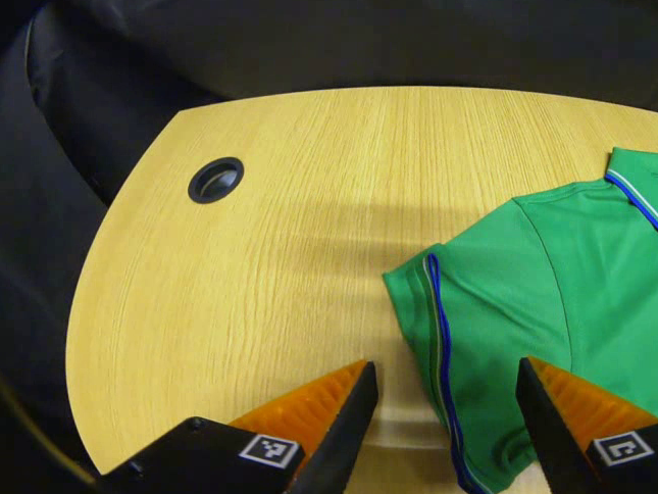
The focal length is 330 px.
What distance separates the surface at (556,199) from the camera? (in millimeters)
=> ~184 mm
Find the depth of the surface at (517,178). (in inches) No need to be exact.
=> ~8 in
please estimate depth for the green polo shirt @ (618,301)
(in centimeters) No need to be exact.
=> ~13 cm
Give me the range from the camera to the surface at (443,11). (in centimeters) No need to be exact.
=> ~21 cm
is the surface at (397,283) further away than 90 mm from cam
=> yes
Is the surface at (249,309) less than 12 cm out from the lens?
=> no
